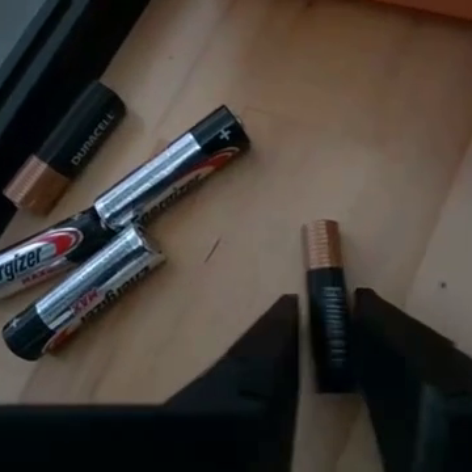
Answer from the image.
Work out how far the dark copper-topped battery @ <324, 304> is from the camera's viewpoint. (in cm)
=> 10.1 cm
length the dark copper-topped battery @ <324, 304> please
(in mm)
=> 41 mm
